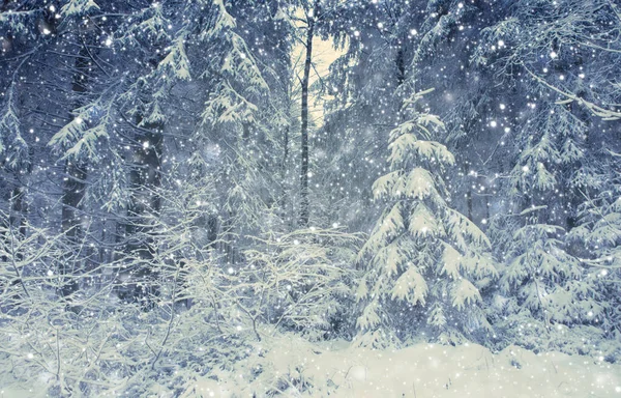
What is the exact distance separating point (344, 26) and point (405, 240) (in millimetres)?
7468

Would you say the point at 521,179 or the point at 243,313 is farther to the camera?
the point at 521,179

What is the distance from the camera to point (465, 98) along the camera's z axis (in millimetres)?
9766

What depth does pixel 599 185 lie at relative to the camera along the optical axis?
7.64 metres

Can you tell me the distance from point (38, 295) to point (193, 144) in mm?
5436

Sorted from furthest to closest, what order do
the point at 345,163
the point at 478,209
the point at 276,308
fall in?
the point at 478,209, the point at 345,163, the point at 276,308

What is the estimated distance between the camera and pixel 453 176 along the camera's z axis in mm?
10125

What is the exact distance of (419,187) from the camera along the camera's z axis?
23.3 feet

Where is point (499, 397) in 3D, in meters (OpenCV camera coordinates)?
(2.79, 2.93, 5.03)

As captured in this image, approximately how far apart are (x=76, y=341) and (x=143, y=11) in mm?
7257

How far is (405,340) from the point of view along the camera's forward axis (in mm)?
7223

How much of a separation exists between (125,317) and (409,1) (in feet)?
34.8

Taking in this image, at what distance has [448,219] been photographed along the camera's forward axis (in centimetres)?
747

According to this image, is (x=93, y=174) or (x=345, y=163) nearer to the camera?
(x=93, y=174)

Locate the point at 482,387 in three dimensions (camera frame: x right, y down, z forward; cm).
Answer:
(268, 293, 531)

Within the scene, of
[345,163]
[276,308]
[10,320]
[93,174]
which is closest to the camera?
[10,320]

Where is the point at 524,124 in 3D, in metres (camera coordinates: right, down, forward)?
(5.58, -1.93, 8.91)

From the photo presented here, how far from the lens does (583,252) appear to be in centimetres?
820

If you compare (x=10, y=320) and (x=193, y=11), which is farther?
(x=193, y=11)

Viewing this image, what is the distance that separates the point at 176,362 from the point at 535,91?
9949 mm

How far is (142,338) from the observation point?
210 inches

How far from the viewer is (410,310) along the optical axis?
7461 millimetres

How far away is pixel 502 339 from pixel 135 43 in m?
10.7
